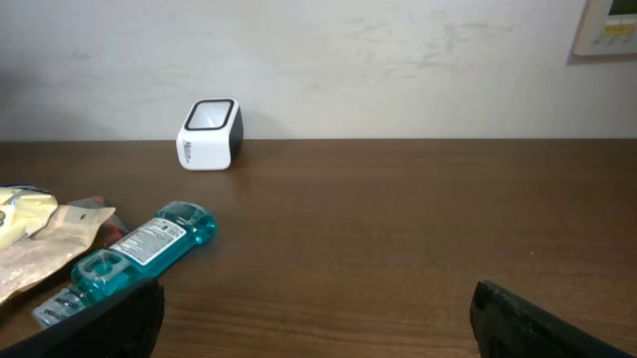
From the tips of the fingers, how far forward along the approach axis is the blue bottle seen at (137, 258)? Approximately 18.0 centimetres.
How far does the camera sit from the white label seen at (157, 234)? Approximately 34.2 centimetres.
Give me the side offset to the white label seen at (157, 234), measured from the fingertips. 16.9 centimetres to the left.
Camera view: the blue bottle seen at (137, 258) left or right of the gripper? Left.
